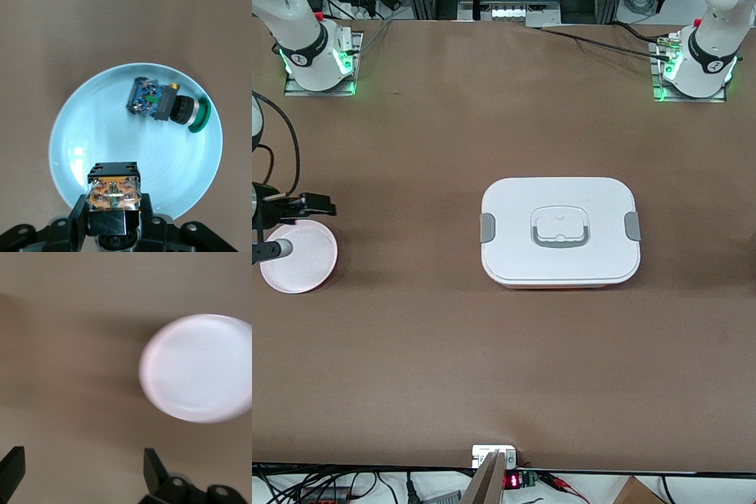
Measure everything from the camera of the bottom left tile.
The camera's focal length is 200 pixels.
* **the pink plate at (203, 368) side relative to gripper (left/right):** right
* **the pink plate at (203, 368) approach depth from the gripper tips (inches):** 7.4
